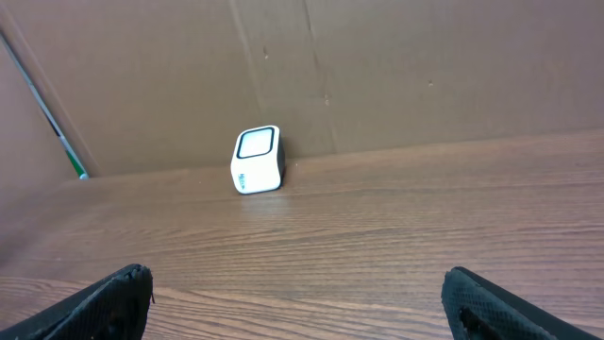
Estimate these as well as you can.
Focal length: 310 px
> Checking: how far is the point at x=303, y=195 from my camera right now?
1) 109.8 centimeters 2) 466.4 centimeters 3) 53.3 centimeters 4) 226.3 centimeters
3
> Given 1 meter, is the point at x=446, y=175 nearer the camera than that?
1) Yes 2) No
1
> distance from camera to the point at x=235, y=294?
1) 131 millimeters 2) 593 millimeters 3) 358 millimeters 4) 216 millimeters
3
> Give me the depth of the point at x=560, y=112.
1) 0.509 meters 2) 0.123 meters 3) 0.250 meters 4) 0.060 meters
1
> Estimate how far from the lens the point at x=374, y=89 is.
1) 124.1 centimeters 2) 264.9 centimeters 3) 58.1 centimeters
3
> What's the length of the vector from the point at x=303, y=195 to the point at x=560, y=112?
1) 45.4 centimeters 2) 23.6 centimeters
1
